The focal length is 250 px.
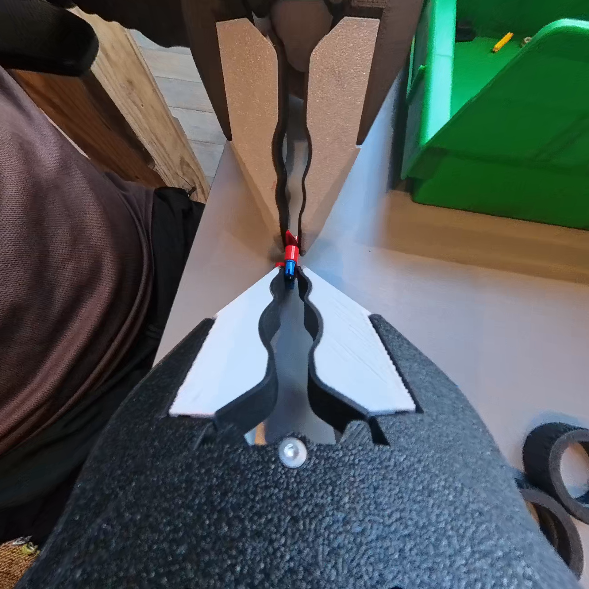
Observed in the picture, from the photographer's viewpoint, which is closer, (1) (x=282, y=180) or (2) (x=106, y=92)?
(1) (x=282, y=180)

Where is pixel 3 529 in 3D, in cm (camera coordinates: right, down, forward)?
(-21.7, 17.6, 18.4)

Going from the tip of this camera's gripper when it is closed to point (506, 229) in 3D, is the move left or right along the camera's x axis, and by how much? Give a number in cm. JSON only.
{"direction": "right", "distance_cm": 14.6}

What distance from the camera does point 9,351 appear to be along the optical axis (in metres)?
0.15

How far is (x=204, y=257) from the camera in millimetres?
166

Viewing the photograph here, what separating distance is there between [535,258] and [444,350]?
92 mm

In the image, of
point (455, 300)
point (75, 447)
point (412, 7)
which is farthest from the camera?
point (75, 447)

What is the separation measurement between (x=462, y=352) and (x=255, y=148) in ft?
0.53

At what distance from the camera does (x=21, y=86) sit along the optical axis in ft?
1.49

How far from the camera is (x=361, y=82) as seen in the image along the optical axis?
0.10m

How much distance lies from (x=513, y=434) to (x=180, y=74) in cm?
161.8

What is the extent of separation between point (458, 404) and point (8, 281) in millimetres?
232

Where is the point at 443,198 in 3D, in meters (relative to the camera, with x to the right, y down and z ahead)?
(0.099, -0.064, 0.164)

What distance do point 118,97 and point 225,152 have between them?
50.8 cm

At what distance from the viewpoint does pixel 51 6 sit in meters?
0.26

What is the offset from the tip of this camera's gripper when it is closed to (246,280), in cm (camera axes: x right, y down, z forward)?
(-3.1, 0.5, 0.9)

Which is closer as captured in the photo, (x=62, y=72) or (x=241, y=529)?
(x=241, y=529)

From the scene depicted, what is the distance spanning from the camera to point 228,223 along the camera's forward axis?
172 millimetres

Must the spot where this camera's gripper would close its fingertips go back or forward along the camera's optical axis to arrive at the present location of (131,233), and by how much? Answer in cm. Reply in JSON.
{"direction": "forward", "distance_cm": 8.2}

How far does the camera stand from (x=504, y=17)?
206 mm

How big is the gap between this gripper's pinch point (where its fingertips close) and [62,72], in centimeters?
34.6

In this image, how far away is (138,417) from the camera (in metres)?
0.06

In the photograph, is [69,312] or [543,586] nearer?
[543,586]

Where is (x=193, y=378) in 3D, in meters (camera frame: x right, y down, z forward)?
(-0.029, 0.024, 0.071)

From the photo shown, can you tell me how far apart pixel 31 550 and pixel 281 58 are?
15.38 inches

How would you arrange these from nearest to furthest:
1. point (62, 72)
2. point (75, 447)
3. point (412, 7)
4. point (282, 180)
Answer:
point (412, 7) < point (282, 180) < point (75, 447) < point (62, 72)

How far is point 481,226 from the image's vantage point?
17.0 centimetres
